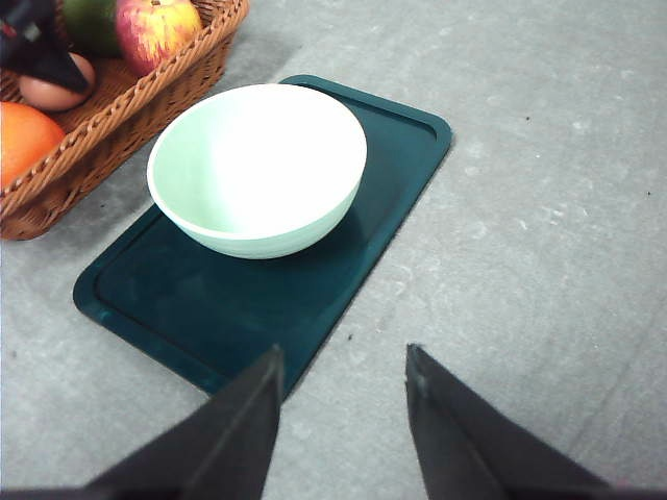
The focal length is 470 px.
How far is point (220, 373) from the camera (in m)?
0.271
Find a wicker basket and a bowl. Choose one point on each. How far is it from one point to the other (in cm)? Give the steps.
Wicker basket: at (128, 108), depth ≈ 32.7 cm
Bowl: at (255, 171), depth ≈ 33.9 cm
Gap across the image ≈ 9.4 cm
Depth gap = 33.9 - 32.7 = 1.2 cm
Straight-line distance = √(gap across the image² + depth gap²) = √(9.4² + 1.2²) = 9.5 cm
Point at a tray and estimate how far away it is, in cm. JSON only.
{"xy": [202, 309], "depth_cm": 29.6}
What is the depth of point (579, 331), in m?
0.281
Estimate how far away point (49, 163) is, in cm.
29.4
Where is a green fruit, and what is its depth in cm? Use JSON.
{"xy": [89, 18], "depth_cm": 39.6}
